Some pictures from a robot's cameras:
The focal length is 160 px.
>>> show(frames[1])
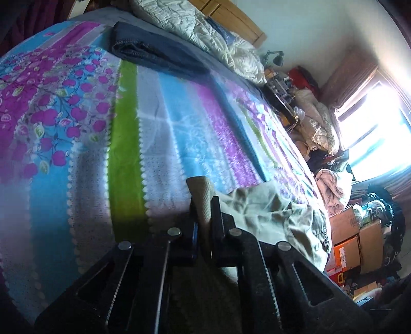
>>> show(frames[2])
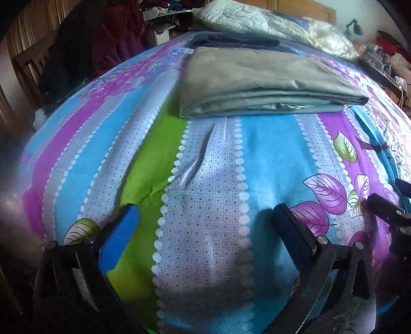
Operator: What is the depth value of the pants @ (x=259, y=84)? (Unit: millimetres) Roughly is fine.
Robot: 148 mm
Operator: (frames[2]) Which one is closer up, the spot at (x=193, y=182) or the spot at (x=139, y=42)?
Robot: the spot at (x=193, y=182)
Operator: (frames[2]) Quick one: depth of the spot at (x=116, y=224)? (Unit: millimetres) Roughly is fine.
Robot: 78 mm
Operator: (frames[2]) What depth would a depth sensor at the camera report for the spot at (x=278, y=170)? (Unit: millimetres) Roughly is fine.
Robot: 124 mm
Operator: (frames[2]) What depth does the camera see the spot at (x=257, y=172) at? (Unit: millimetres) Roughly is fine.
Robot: 124 mm
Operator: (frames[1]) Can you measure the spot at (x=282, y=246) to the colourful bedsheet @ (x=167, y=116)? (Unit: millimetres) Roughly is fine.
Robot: 266 mm
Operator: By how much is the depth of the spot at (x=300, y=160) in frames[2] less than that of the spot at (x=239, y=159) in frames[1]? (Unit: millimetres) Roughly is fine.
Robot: 228 mm
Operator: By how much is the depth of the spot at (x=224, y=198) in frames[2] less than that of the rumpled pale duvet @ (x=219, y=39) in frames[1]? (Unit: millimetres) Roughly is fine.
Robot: 792 mm
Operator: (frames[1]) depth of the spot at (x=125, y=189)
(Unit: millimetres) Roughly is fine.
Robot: 153 mm
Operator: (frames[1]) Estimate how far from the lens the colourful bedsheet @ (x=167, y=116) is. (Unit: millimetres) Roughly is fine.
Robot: 272 mm
